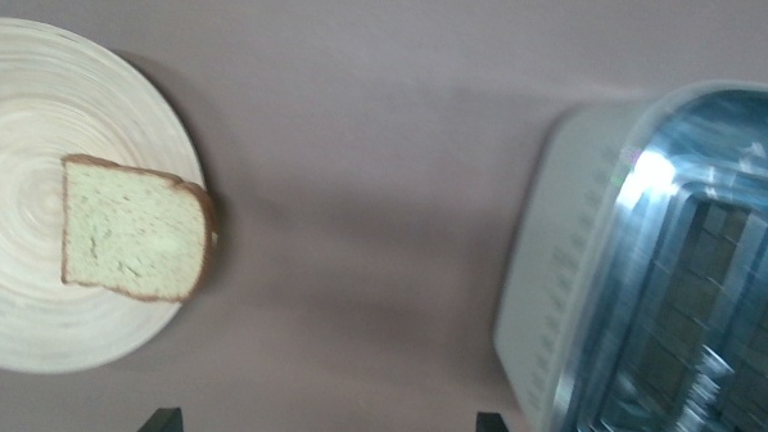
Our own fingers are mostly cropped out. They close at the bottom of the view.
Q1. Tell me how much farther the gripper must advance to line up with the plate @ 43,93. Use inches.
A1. 11.4 inches or so.

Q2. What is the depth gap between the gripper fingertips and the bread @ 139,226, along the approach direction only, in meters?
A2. Something like 0.283 meters.

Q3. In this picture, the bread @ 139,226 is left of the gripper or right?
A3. Left for the bread @ 139,226.

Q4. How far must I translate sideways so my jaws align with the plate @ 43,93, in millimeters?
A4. Estimate: 270 millimeters left.

